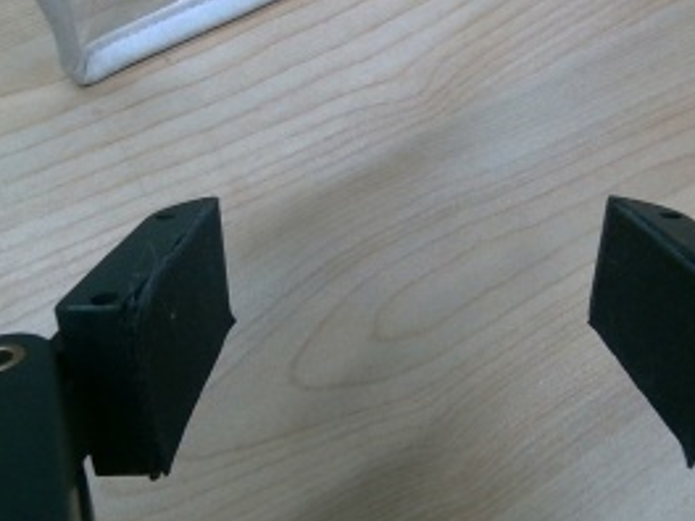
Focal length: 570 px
For this image, determine the depth of the point at <209, 151>. Answer in cm. Just the number.
15.7

How much distance lies between the point at <317, 517> and the point at <538, 419>, point to point (cm)? Just the number.
5.2

In this image, is the point at <538, 419> over 6 cm away from the camera?
Yes.

What distance separates the point at <398, 427> from the camera (cm)? Just the number.
12.6

What depth does the camera see the point at <654, 417> at (cm)? Just the number.
12.4

How far back from the lens is the point at <443, 361> (cm)? Just the number.
13.2

